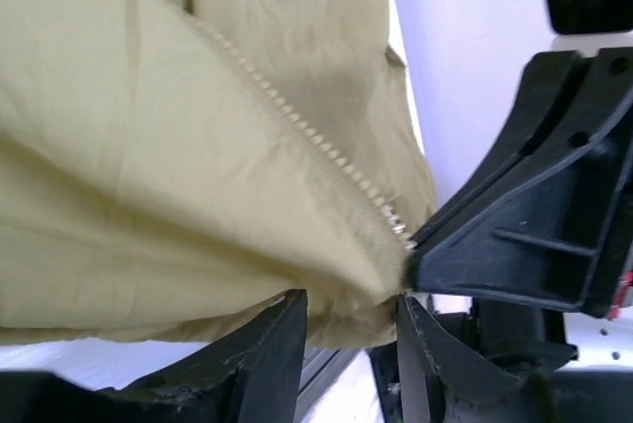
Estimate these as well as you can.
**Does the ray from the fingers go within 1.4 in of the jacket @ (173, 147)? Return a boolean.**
False

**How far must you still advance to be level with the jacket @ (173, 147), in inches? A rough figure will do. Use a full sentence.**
Ignoring sideways offset, the jacket @ (173, 147) is ahead of the fingertips along the tool axis by 1 in.

